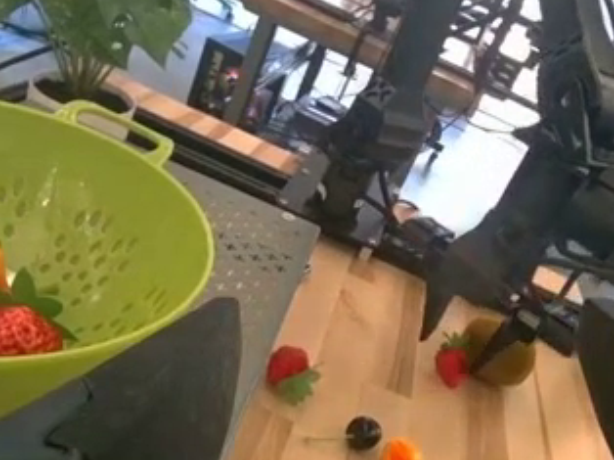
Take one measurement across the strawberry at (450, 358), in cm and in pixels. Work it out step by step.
Actual size ≈ 5.0 cm
Opposite edges: (449, 335), (453, 388)
Apparent size = √((453 − 449)² + (388 − 335)²) = 53 px
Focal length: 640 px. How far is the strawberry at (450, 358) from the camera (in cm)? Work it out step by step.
Distance = focal length × actual size / apparent size = 640 × 5.0 / 53 = 60.4 cm
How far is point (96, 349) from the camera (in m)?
0.158
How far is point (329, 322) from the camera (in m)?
0.579
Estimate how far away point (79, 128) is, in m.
0.268
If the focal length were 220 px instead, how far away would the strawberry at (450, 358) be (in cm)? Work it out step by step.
Distance = focal length × actual size / apparent size = 220 × 5.0 / 53 = 20.8 cm
